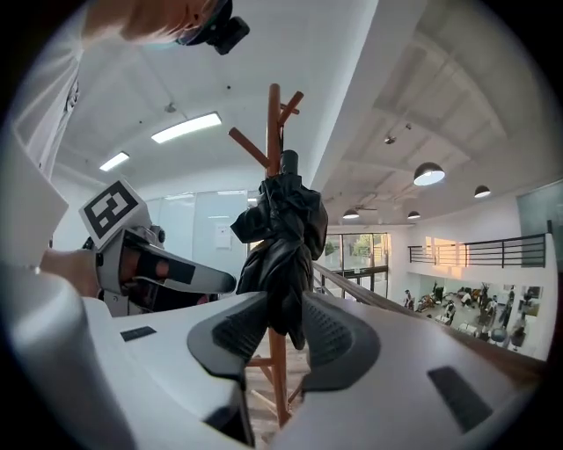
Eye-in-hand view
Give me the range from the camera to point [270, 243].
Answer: roughly 4.6 in
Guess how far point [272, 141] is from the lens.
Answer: roughly 10.0 in
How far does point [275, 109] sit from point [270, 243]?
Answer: roughly 13.4 in
